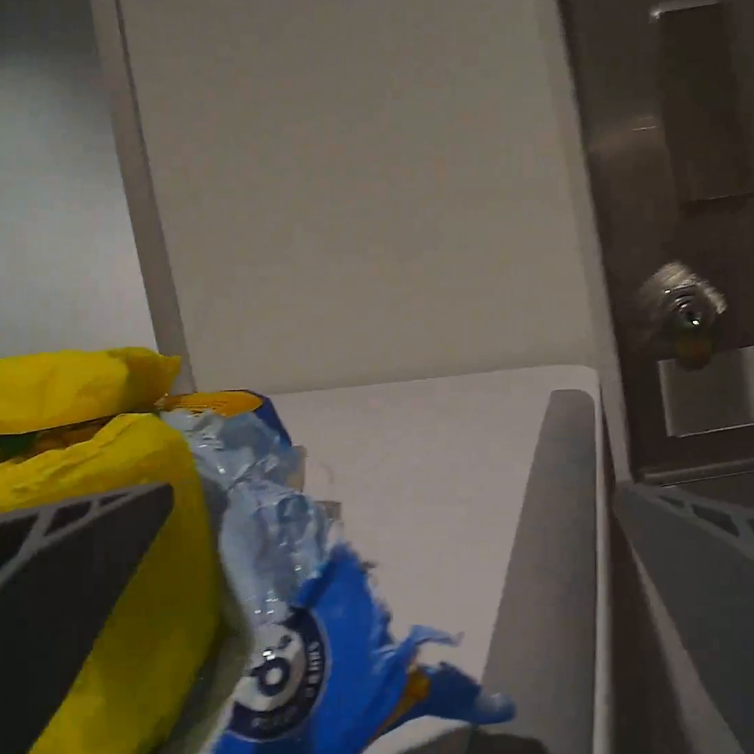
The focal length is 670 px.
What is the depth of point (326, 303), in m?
0.70
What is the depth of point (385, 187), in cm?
67.0
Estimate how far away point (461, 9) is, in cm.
62.8
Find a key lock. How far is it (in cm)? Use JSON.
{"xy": [680, 302], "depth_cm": 28.0}
